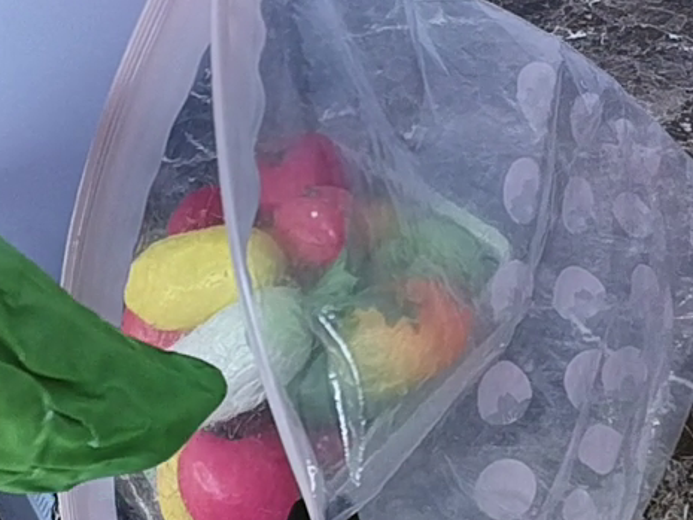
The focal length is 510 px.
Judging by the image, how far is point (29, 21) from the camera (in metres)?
0.53

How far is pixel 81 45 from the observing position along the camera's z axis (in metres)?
0.59

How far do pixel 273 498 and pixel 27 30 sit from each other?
0.64 metres

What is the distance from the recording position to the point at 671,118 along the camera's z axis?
0.35 meters

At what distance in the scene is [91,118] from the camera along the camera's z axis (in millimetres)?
642

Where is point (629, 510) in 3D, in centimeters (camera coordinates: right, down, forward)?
(18.1, 15.7, 26.3)

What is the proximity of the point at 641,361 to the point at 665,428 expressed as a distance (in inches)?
1.93

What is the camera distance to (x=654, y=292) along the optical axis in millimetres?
298

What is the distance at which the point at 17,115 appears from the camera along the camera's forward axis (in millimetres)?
557

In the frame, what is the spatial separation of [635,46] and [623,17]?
0.04 meters

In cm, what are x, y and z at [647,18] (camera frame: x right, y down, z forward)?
(29.2, -23.1, 39.6)

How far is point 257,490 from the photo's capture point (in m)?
0.25

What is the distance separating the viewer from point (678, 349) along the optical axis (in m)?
0.29

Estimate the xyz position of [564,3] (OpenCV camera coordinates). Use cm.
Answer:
(22.7, -26.2, 44.9)

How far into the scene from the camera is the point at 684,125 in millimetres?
344
